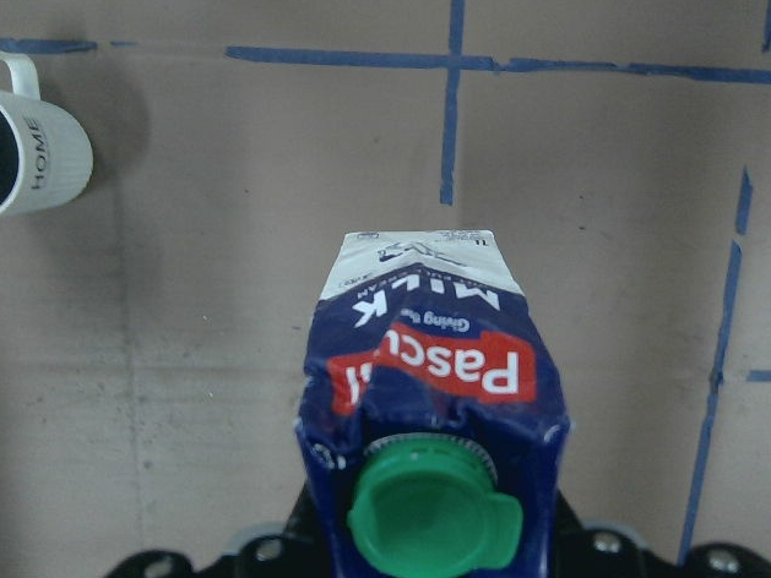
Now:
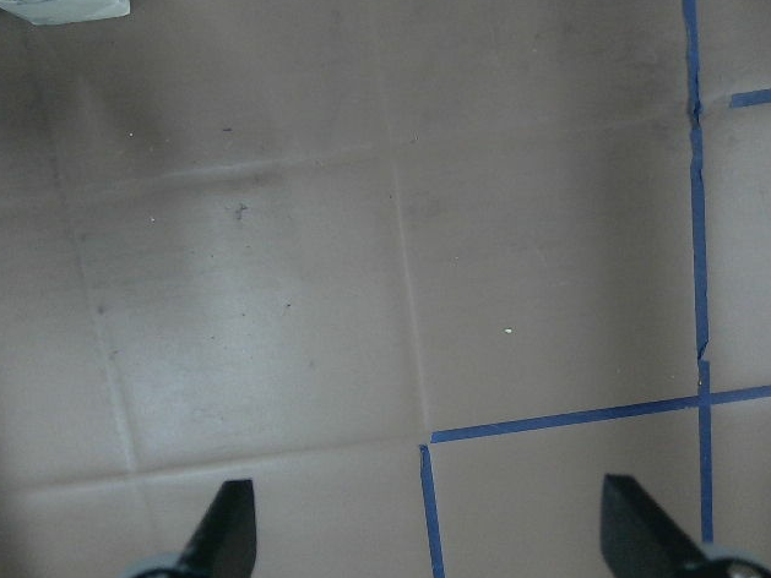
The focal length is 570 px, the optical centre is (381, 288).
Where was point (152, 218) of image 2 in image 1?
[210, 393]
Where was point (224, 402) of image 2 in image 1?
hidden
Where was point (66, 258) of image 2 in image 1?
[122, 415]
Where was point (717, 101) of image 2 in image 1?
[737, 373]
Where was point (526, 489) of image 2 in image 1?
out of view
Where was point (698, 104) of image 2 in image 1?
[719, 373]
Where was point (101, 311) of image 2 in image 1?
[146, 465]
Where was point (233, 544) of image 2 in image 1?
on the gripper
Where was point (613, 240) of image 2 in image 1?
[622, 473]
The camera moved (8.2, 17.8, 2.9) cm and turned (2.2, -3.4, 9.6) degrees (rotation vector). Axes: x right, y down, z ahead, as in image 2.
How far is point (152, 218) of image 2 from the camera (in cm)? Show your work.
Match in image 1: (210, 393)
Lens distortion: small
Without the rotation = (210, 393) rotated by (-2.2, 3.4, -9.6) degrees = (266, 438)
Shift in y = 438 - 218 = 220 px
Pixels from centre = 438 - 288 = 150 px
Depth = (focal length * move down - pixels from centre * move ahead) / shift = (570 * 17.8 - 150 * 2.9) / 220 = (10146 - 435) / 220 = 9711 / 220 = 44.1 cm
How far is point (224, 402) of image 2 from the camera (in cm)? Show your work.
Match in image 1: hidden, so can't triangulate
Depth by eye ~ 46.8 cm
